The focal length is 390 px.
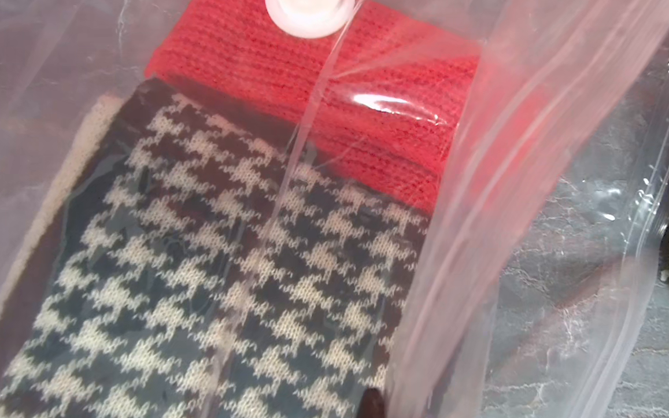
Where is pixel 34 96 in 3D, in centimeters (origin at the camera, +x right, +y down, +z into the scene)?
(-19.2, -7.0, 27.8)

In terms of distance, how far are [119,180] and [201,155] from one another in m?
0.037

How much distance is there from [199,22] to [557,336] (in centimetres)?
28.4

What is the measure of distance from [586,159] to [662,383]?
0.134 metres

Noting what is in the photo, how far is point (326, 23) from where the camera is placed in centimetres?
22.1

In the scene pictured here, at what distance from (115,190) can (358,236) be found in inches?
4.49

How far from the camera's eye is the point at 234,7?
247mm

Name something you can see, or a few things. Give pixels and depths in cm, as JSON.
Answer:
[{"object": "red scarf", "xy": [317, 81], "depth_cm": 21.8}, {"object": "houndstooth scarf", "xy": [207, 273], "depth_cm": 18.4}]

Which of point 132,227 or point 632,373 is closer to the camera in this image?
point 132,227

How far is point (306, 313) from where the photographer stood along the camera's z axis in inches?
6.99

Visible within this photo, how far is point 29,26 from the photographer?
0.945 feet

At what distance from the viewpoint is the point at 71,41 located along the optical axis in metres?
0.284

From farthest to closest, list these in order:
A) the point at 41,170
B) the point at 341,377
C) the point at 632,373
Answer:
the point at 41,170, the point at 632,373, the point at 341,377

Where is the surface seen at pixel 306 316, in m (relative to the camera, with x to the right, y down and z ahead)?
(-0.011, 0.044, 0.177)

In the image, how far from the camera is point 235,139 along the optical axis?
203mm

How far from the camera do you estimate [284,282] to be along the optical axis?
181mm

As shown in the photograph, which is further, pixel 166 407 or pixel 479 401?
pixel 479 401

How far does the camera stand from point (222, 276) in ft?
0.601
